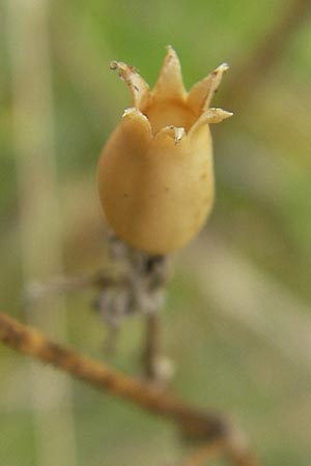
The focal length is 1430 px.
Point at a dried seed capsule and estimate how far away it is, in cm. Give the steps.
Location: (161, 161)
Edges: (146, 250), (175, 53)
Size in pixels = sqrt((175 - 146)^2 + (250 - 53)^2) = 199 px
Real size: about 1.2 cm
Distance from the camera = focal length * real size / size in pixels = 1430 * 1.2 / 199 = 8.6 cm
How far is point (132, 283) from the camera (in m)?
0.100
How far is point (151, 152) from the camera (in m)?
0.084
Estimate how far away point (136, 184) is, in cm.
8.6
